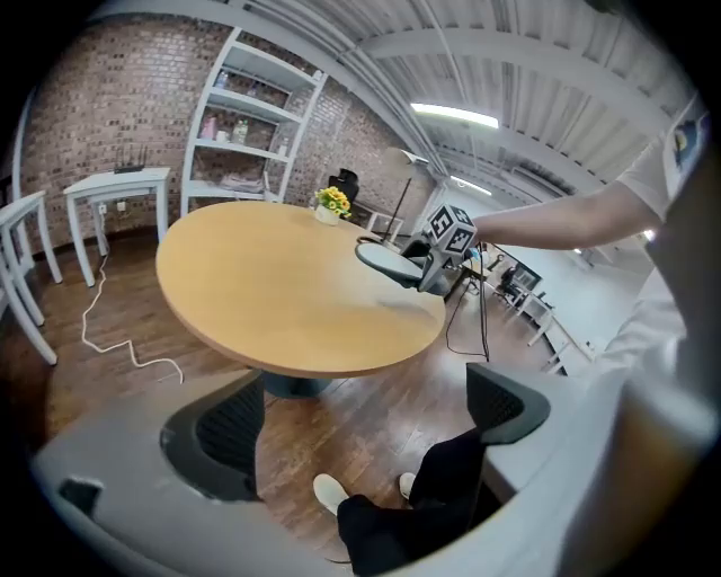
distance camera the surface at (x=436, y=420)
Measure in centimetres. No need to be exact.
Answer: 94 cm
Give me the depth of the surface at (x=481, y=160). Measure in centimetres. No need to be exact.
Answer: 308 cm
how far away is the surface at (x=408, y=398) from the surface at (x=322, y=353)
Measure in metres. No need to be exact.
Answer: 1.09 m
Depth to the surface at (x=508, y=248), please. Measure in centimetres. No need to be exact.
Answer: 484 cm
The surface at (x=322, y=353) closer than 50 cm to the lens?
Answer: yes
